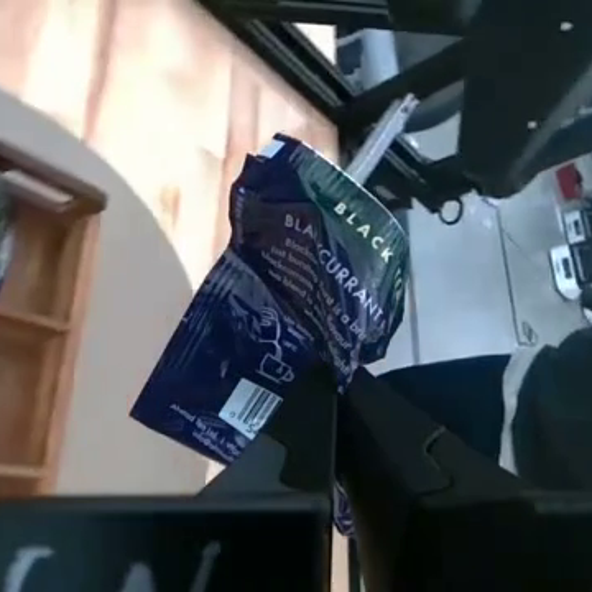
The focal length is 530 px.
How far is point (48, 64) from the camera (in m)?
0.383
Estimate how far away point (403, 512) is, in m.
0.064
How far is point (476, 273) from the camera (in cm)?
318.1
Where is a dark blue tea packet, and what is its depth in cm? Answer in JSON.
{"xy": [296, 306], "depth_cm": 10.7}
